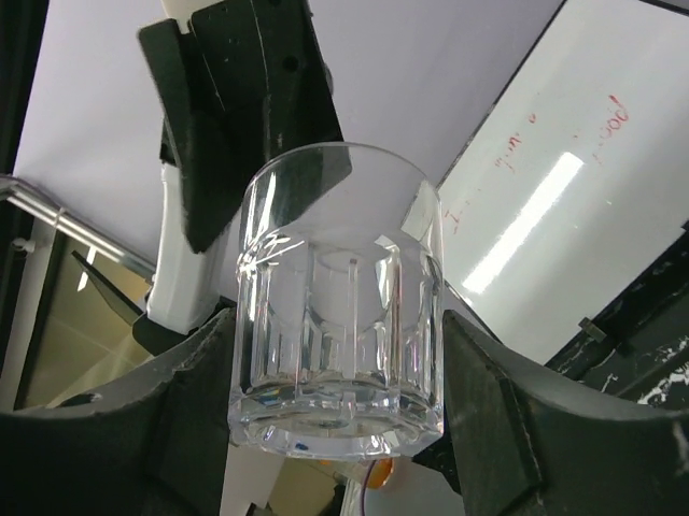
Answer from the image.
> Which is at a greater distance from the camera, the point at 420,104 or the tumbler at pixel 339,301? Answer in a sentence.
The point at 420,104 is deeper.
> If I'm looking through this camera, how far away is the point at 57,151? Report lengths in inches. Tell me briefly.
30.2 inches or so.
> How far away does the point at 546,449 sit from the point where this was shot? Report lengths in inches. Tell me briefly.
Maybe 2.5 inches.
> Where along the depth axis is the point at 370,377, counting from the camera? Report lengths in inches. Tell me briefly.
Somewhere near 4.3 inches.
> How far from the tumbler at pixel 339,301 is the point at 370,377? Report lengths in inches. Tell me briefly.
Roughly 0.9 inches in a straight line.
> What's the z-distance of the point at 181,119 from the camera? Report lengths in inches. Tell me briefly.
Looks like 7.7 inches.
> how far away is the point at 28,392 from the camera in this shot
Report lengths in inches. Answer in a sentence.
The camera is 138.0 inches from the point at 28,392.
